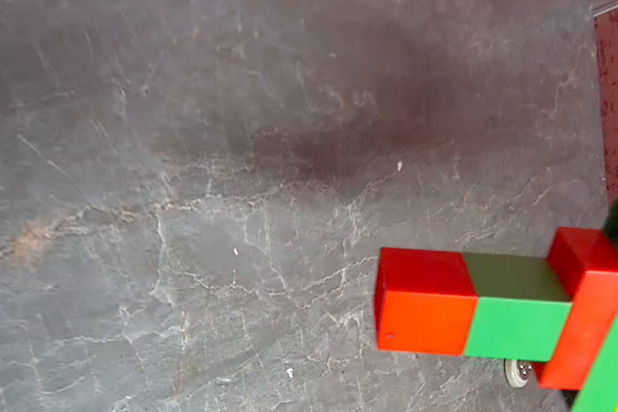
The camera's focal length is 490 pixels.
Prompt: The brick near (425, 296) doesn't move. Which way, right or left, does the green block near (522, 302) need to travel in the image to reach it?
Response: left

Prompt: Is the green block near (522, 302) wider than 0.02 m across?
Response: Yes

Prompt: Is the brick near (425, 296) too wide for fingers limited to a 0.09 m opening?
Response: No

